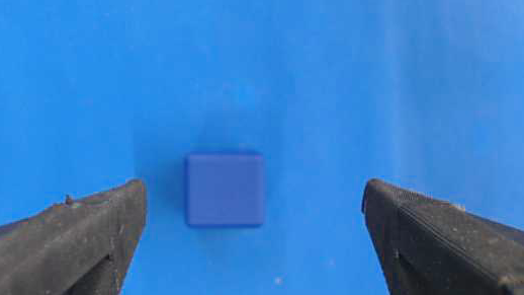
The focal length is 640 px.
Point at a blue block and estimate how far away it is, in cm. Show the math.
Pixel: (226, 190)
Edge pixels: (185, 189), (264, 189)
Span in pixels = 264 − 185 = 79 px
Physical span ≈ 3.8 cm
Depth = focal length × physical span / span in pixels = 640 × 3.8 / 79 = 30.8 cm
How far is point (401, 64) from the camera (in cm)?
35.6
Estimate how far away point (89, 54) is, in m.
0.350
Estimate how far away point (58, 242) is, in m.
0.114
